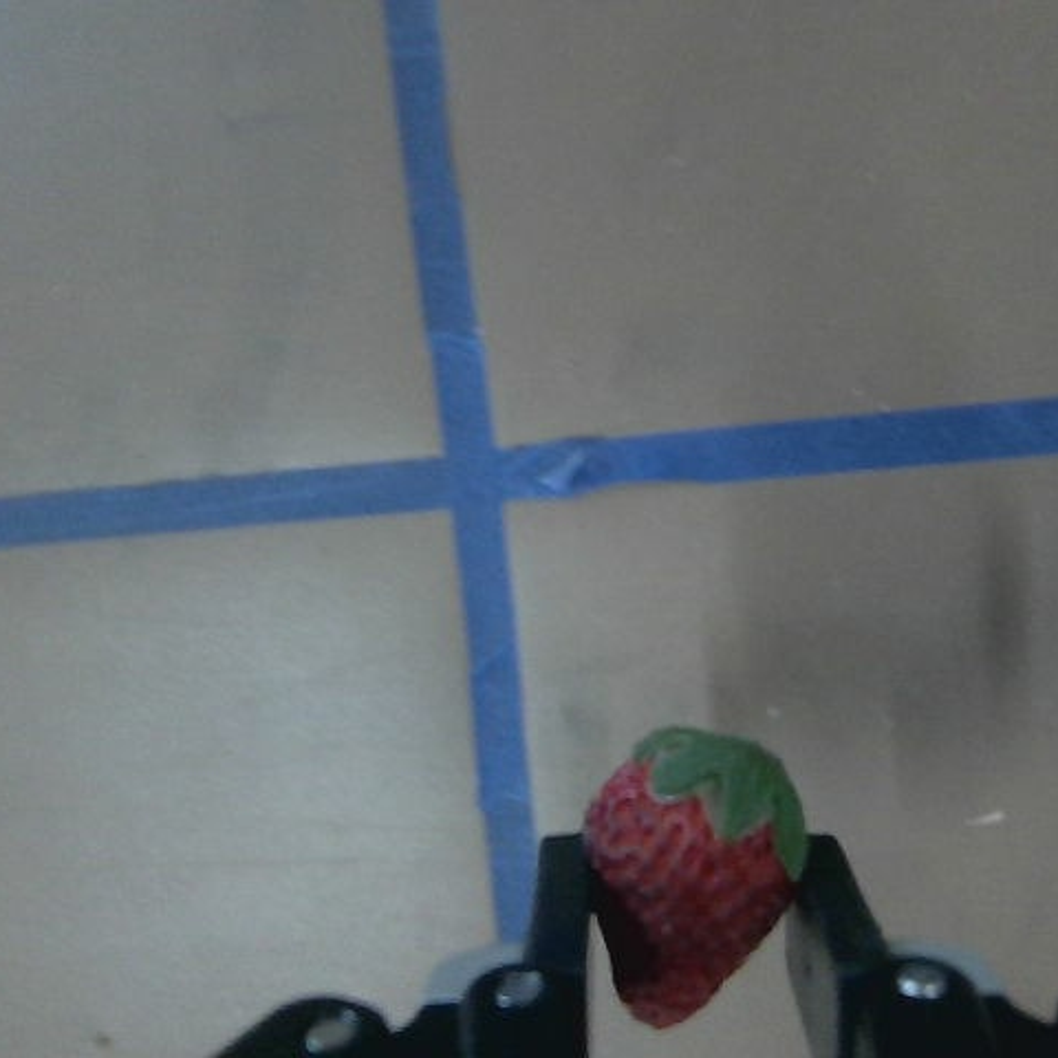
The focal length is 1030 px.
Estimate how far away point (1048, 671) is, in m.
0.185
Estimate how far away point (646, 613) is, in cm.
19.2
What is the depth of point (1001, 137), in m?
0.176
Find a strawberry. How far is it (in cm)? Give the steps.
Position in the image: (693, 832)
Opposite edges: (608, 951), (771, 756)
Size in pixels = √((771 - 608)² + (951 - 756)²) = 254 px
Real size ≈ 3.5 cm
Distance from the camera = focal length × real size / size in pixels = 1030 × 3.5 / 254 = 14.2 cm
